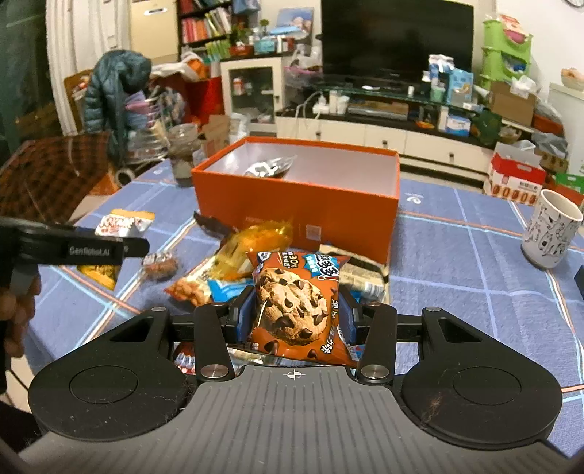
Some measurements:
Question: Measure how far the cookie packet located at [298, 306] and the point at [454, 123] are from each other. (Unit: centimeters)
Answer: 160.0cm

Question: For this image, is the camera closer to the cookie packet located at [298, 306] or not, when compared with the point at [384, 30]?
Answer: Yes

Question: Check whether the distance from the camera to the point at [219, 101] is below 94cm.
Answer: No

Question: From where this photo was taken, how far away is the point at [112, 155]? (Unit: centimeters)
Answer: 129.0cm

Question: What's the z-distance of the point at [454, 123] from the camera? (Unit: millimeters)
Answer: 1290mm

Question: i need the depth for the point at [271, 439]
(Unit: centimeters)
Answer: 3.8cm

